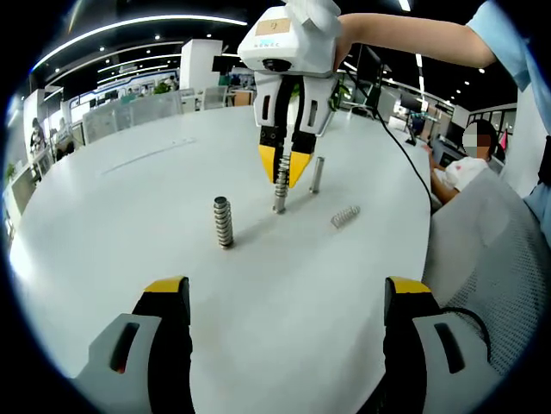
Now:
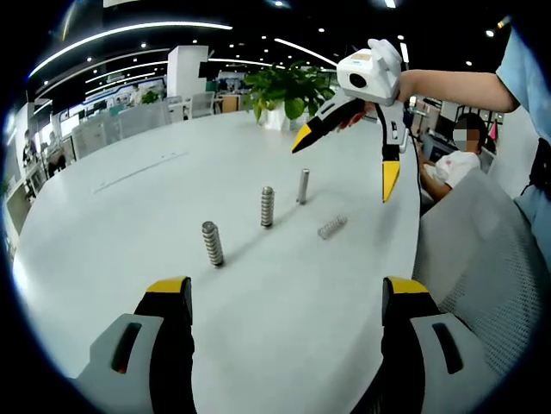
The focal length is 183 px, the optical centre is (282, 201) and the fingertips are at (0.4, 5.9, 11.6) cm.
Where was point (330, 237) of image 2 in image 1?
[342, 227]
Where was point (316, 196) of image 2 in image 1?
[329, 185]
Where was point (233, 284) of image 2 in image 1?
[241, 269]
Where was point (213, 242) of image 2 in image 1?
[224, 219]
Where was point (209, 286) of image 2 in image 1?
[215, 270]
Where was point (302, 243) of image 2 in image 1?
[314, 231]
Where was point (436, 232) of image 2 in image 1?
[446, 229]
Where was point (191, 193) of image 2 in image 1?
[201, 177]
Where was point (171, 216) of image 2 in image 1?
[180, 197]
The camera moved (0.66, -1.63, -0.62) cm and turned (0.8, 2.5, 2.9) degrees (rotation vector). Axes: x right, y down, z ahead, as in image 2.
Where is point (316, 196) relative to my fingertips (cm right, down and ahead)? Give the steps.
Match in image 1: (329, 185)
Lens distortion: small
Without the rotation = (329, 185) rotated by (-0.8, -2.5, -2.9) degrees = (320, 186)
Parallax in y = 186 − 196 = -10 px
Pixels from centre = 186 − 201 = -15 px
Depth = (focal length × move down − pixels from centre × move ahead) / parallax = (183 × (-1.63) − (-15) × (-0.62)) / (-10) = (-298.29 − 9.3) / (-10) = -307.59 / (-10) = 30.8 cm
Right of the camera = (x − centre x) × depth / focal length = (316 − 282) × 30.8 / 183 = 5.7 cm
Down from the camera = (y − centre y) × depth / focal length = (196 − 201) × 30.8 / 183 = -0.8 cm
From the fingertips = (right, down, depth) − fingertips = (5.7, -0.8, 30.8) − (0.4, 5.9, 11.6) = (5.3, -6.7, 19.2) cm
Is that point where the fingertips would close? no
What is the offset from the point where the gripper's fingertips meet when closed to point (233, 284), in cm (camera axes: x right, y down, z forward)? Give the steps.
Match in image 1: (241, 269)
Lens distortion: too large to triangulate
Depth ≈ 16.7 cm
Right of the camera ≈ -5.0 cm
Down from the camera ≈ 8.4 cm
From the fingertips = (right, down, depth) − fingertips = (-5.0, 8.4, 16.7) − (0.4, 5.9, 11.6) = (-5.4, 2.5, 5.1) cm
Is that point where the fingertips would close? no
